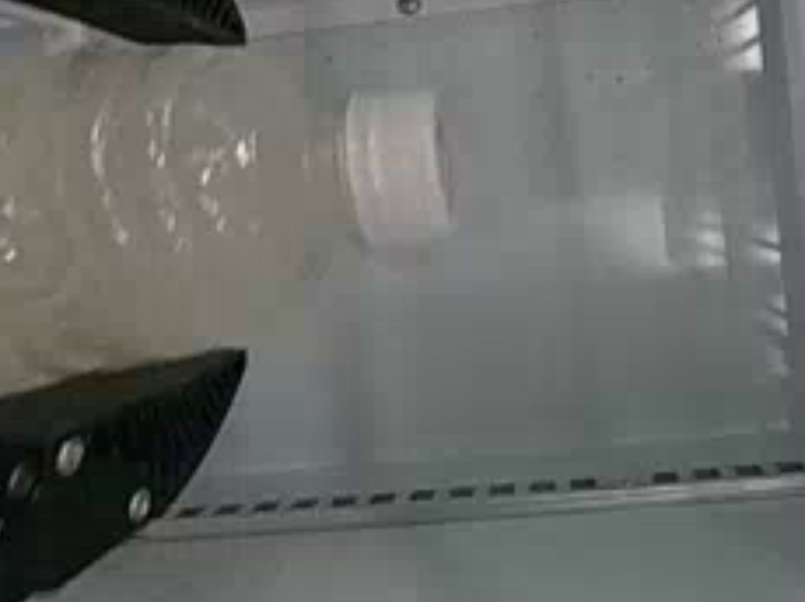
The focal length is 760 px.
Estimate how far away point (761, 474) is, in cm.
25.3
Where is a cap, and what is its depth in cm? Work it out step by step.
Pixel: (390, 131)
Edges: (385, 95), (405, 244)
Size in the image = sqrt((405 - 385)^2 + (244 - 95)^2) = 150 px
Physical size: about 3.0 cm
Depth = focal length * physical size / size in the image = 760 * 3.0 / 150 = 15.2 cm
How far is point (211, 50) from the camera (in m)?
0.16
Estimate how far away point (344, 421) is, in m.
0.31
